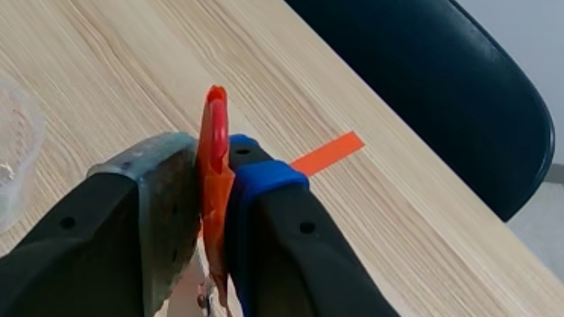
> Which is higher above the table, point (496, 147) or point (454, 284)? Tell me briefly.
It's point (496, 147).
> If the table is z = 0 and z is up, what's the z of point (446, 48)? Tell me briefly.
Its height is 5 cm.
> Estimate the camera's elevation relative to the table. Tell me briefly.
The camera is at 40 cm.
